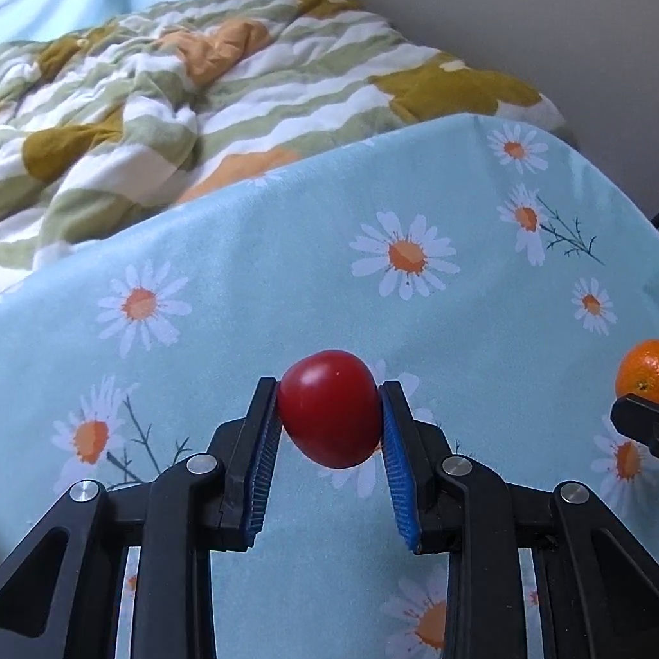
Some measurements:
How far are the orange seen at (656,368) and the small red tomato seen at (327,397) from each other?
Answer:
13.4 centimeters.
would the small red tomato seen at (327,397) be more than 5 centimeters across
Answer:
No.
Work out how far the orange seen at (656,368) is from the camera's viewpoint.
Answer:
11.8 centimeters.
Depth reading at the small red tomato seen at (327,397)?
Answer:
10.4 centimeters.
